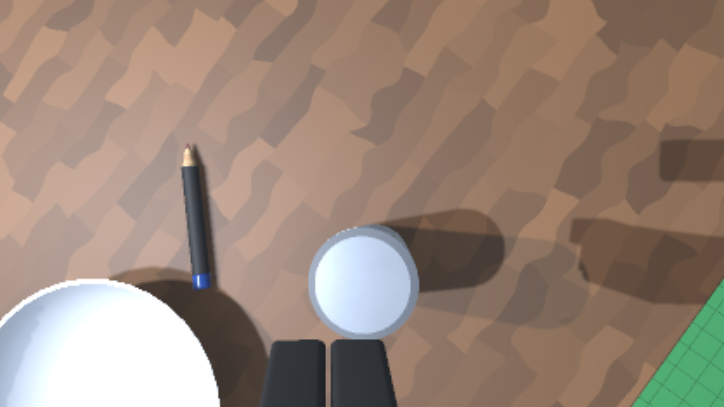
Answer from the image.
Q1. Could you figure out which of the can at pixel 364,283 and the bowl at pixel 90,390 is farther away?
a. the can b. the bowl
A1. b.

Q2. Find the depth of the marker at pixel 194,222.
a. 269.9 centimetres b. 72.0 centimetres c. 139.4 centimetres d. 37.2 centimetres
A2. d.

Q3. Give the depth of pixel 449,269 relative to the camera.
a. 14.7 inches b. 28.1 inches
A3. a.

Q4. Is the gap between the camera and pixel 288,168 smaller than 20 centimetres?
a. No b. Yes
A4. a.

